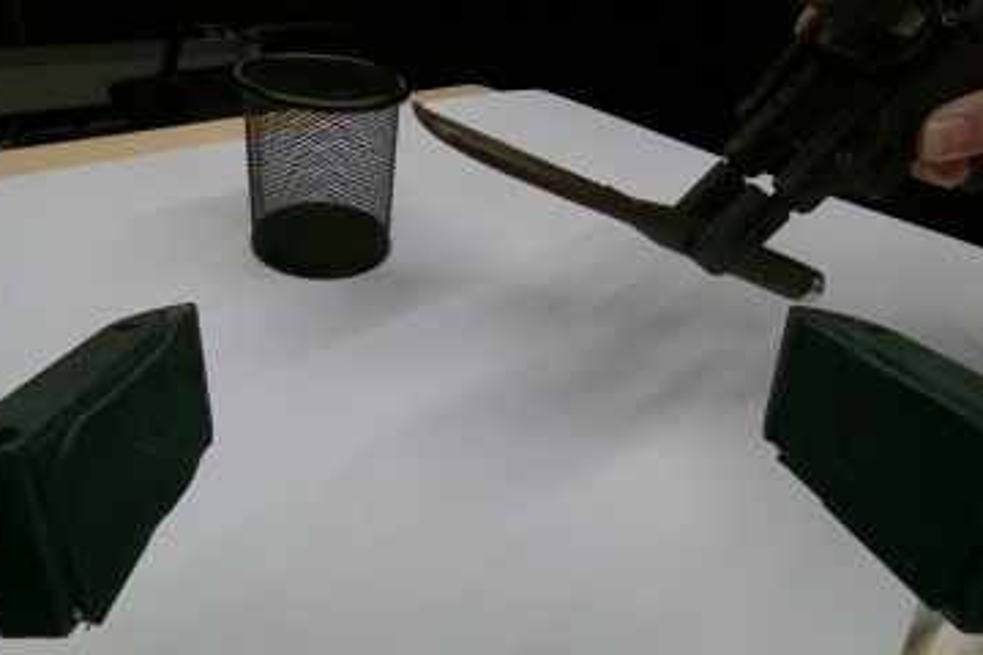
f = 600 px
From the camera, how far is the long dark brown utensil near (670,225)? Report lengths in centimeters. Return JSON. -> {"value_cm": 25.7}
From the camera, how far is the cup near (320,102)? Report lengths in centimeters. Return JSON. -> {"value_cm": 27.1}
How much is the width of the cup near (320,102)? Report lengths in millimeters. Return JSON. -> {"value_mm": 74}
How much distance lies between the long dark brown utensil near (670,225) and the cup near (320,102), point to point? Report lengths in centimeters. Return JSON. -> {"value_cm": 16.6}
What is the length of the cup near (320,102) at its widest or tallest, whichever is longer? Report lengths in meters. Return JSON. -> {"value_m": 0.125}
